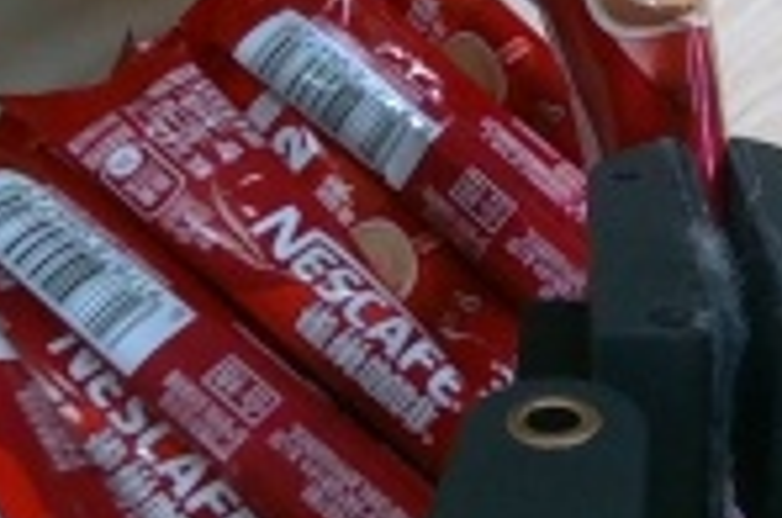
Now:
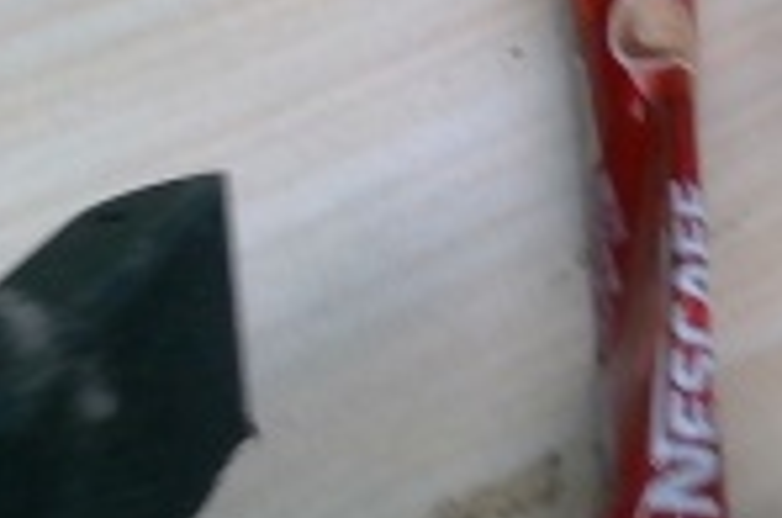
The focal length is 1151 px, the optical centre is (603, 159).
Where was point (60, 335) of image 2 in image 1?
on the gripper
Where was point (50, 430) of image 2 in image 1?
on the gripper
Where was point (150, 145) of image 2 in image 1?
out of view
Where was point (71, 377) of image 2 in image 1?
on the gripper
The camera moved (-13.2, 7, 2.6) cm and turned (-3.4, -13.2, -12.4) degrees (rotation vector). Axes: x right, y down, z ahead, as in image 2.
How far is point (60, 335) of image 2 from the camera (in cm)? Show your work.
In image 1: it moves with the camera, so can't triangulate
Depth by eye ≈ 7.0 cm
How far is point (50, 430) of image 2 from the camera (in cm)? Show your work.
In image 1: it moves with the camera, so can't triangulate
Depth by eye ≈ 6.7 cm
